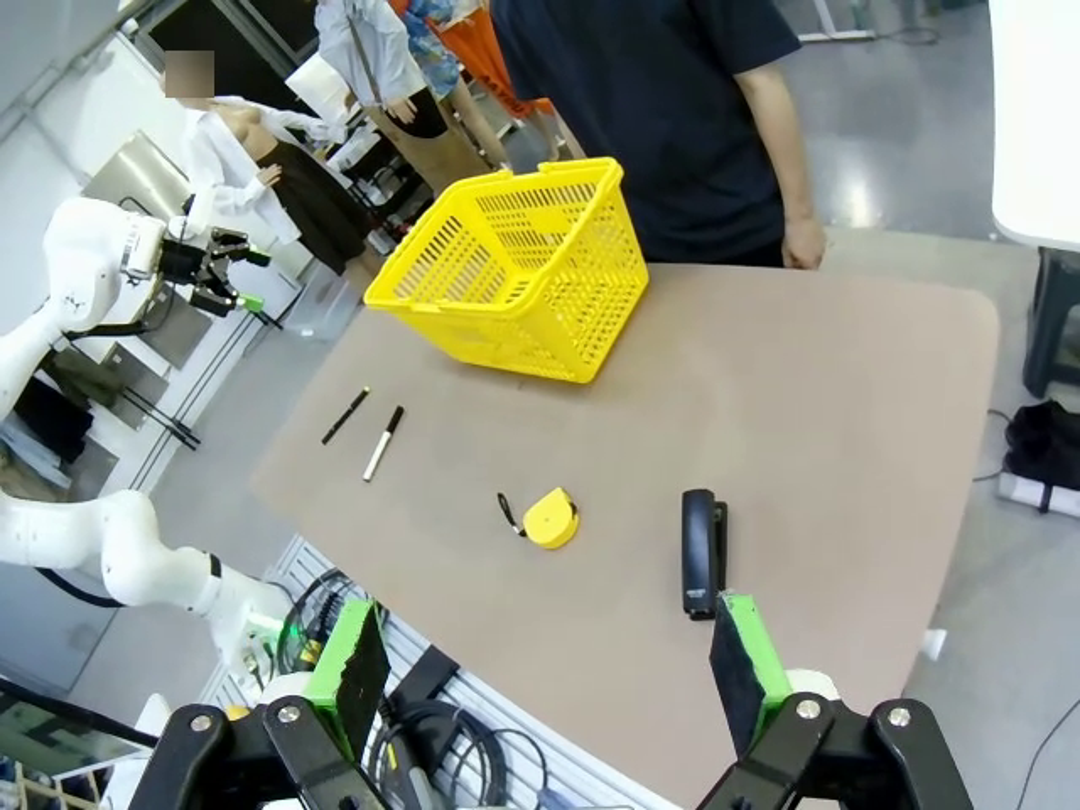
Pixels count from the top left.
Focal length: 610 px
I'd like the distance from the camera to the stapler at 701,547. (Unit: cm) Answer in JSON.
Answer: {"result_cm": 52.6}
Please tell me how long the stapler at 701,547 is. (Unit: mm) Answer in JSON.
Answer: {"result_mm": 120}
